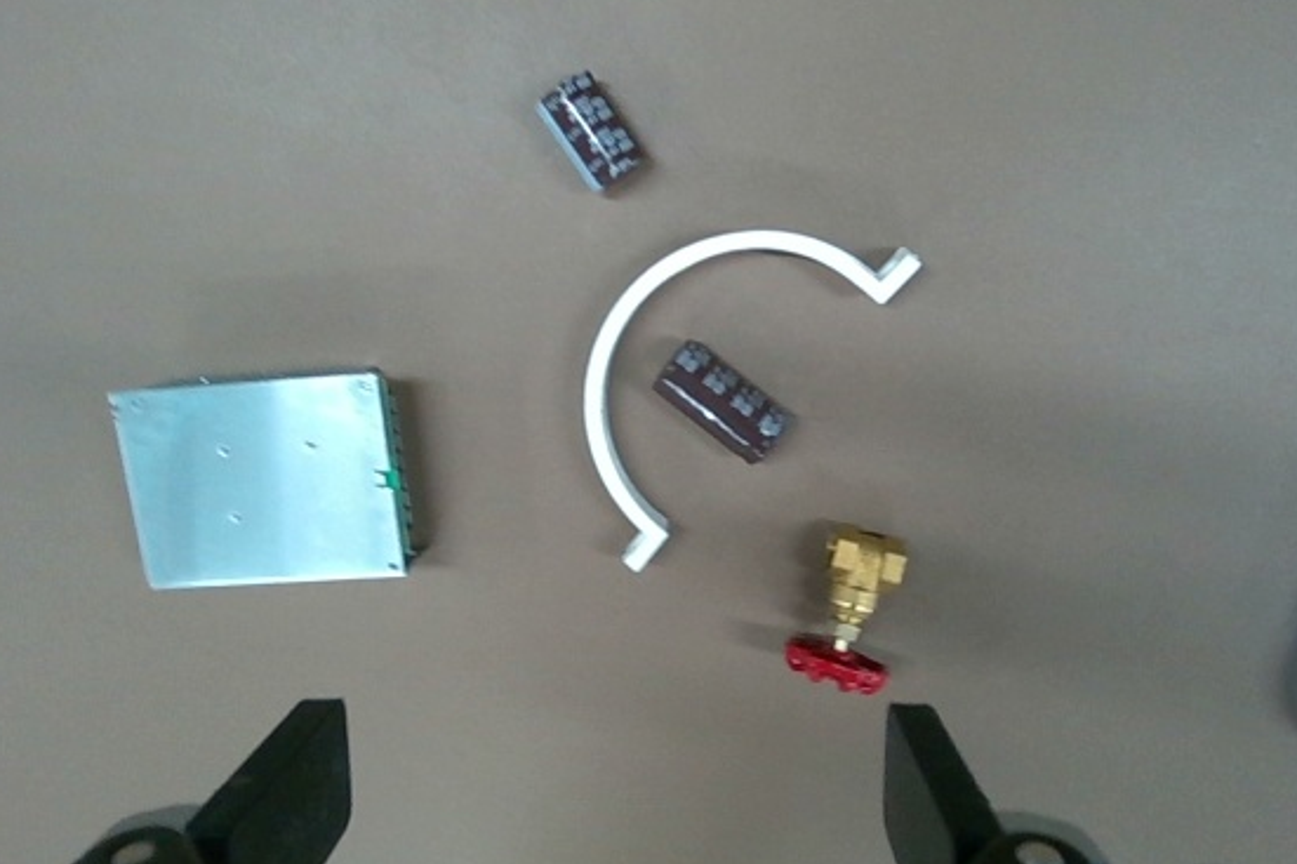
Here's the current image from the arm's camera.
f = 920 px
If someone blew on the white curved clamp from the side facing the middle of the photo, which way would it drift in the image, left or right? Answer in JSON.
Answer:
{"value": "right"}
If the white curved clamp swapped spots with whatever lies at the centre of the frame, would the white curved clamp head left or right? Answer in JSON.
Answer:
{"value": "left"}
